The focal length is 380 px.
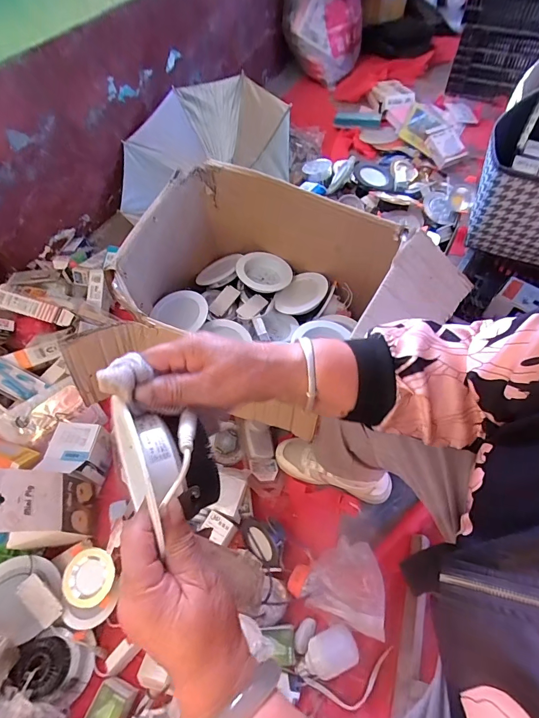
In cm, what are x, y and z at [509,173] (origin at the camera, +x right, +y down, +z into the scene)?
(40.1, -31.1, 62.8)

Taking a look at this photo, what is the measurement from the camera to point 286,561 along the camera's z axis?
28.10 inches

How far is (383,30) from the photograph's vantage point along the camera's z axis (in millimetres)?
2104

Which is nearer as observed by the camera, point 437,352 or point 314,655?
point 437,352

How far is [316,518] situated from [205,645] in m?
0.569

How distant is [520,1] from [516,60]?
0.197 meters

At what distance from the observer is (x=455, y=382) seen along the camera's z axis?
1.035 feet

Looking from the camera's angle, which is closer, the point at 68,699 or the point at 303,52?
the point at 68,699

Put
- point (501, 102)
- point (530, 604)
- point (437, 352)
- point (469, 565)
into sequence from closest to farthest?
point (530, 604) < point (469, 565) < point (437, 352) < point (501, 102)

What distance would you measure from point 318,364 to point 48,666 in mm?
713

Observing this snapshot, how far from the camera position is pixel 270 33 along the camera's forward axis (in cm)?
204.5

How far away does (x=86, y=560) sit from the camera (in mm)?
686

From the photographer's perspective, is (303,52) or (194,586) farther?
(303,52)

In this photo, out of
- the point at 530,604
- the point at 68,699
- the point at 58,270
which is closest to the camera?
the point at 530,604

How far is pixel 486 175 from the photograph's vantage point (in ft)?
2.217

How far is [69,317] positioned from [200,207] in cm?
45.9

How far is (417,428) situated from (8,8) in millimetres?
1408

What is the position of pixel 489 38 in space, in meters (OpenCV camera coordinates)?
(0.947, -1.386, 1.618)

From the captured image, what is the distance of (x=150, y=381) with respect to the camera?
0.276m

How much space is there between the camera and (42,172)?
1.119 m

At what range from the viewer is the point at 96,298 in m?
1.054

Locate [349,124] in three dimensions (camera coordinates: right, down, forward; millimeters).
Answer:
(346, -1017, 1625)

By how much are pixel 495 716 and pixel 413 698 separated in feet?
1.620
